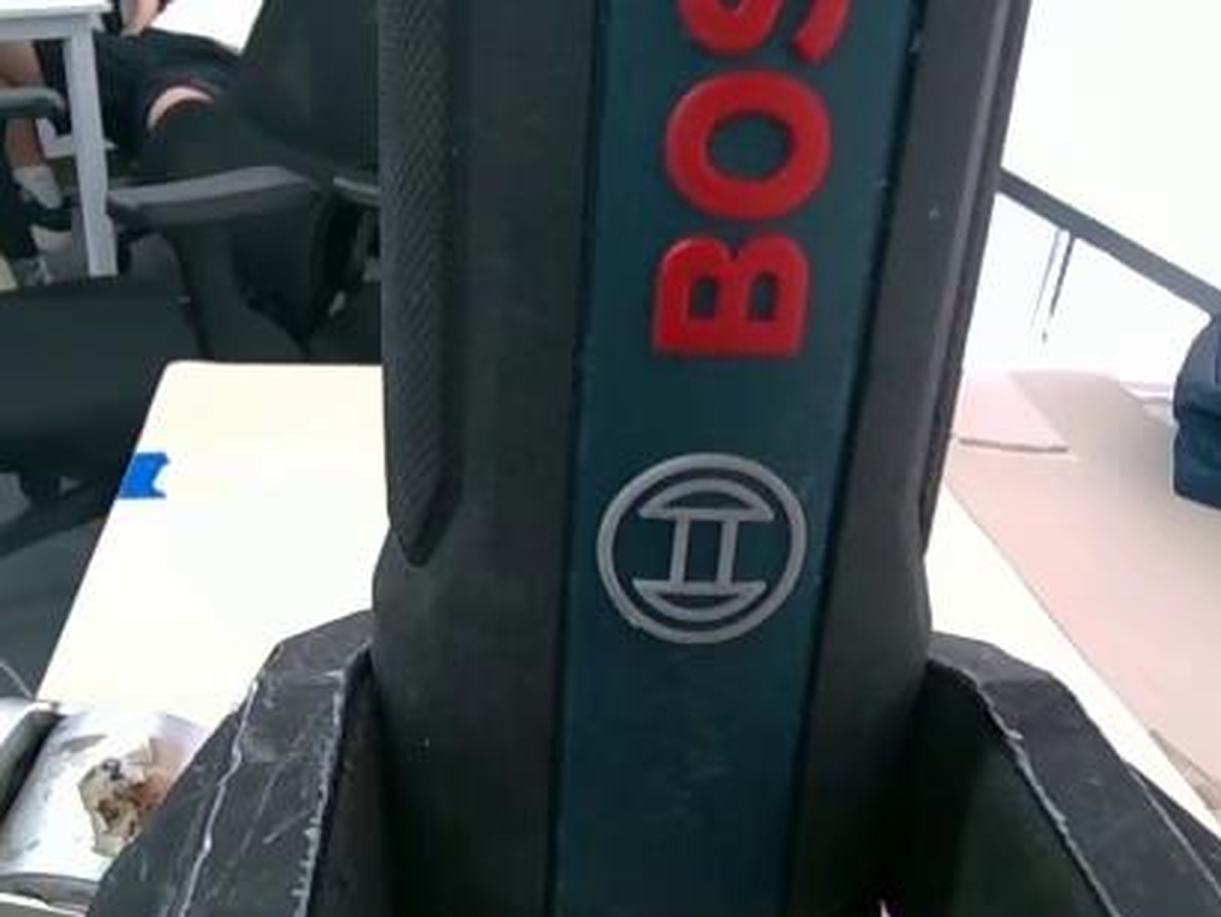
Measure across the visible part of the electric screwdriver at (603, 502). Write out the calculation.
Real span ≈ 3.1 cm
Opposite edges: (390, 500), (926, 507)
Span in the image = sqrt((926 - 390)^2 + (507 - 500)^2) = 536 px
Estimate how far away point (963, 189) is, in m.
0.062
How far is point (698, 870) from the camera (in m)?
0.074
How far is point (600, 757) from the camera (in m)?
0.070
